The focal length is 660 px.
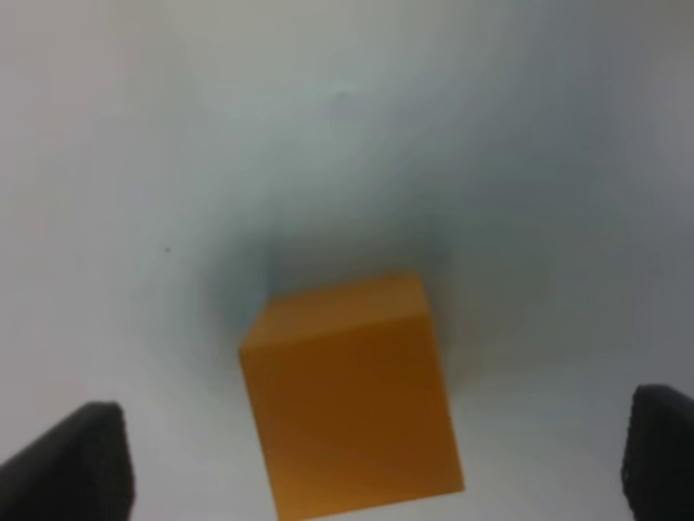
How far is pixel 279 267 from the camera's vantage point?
0.529ft

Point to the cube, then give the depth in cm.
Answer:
(352,396), 12.7 cm

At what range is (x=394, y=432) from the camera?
12.8 centimetres

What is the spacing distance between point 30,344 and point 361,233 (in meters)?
0.086

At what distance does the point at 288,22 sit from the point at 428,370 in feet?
0.279

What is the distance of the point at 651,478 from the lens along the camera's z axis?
11.0cm

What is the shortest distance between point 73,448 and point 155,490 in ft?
0.257

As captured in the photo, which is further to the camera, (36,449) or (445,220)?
(445,220)

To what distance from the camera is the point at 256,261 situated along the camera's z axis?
0.528 ft

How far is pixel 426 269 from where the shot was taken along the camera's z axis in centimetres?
16.1

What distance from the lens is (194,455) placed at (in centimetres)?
16.9

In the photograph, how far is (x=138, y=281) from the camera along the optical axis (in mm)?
162

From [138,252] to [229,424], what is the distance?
49 millimetres

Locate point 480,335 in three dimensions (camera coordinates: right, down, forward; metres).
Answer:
(0.032, 0.018, 0.163)

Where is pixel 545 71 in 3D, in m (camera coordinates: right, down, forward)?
(0.045, -0.044, 0.153)

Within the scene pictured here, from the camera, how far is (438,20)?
5.96 inches

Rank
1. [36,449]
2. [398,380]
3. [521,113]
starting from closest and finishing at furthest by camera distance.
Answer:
1. [36,449]
2. [398,380]
3. [521,113]
